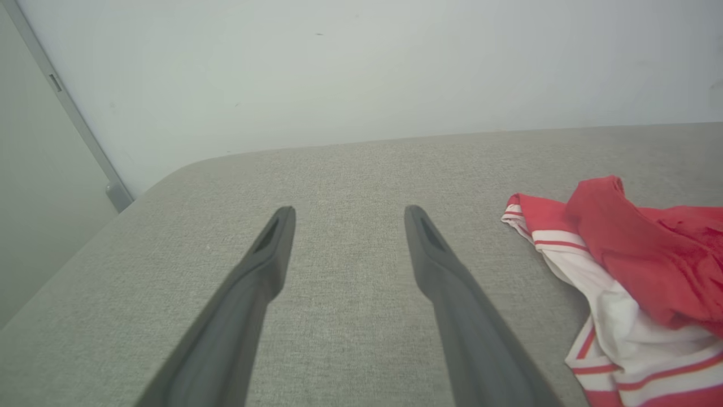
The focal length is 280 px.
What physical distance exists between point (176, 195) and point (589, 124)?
0.825 m

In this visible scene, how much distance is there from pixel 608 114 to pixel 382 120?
1.656 feet

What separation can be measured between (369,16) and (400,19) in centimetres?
5.9

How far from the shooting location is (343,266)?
0.238 metres

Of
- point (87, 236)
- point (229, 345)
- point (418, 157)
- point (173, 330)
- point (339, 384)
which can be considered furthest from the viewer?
point (87, 236)

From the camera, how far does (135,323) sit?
0.217 m

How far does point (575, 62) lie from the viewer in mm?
538

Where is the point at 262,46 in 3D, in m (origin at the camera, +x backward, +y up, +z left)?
(-0.548, 0.300, 0.198)

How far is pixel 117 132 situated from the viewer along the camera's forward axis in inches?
26.42

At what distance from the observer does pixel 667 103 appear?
22.41 inches

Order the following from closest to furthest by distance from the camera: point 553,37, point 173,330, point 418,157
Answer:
1. point 173,330
2. point 418,157
3. point 553,37

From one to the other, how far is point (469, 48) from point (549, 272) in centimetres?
47.9

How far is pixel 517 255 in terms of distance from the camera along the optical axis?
0.229m

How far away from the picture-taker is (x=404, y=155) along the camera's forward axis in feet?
1.329

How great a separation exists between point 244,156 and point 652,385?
21.05 inches

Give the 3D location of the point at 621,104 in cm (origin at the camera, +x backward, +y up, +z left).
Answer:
(-57.9, 19.8, -57.1)

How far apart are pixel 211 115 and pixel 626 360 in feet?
2.474

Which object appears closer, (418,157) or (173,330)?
(173,330)

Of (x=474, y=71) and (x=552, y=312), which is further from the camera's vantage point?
(x=474, y=71)

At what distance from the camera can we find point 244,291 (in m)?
0.070

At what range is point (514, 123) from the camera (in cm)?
61.4

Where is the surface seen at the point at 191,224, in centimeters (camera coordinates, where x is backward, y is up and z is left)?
(-31.7, -3.4, 19.7)

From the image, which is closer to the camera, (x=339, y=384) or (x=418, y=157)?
(x=339, y=384)
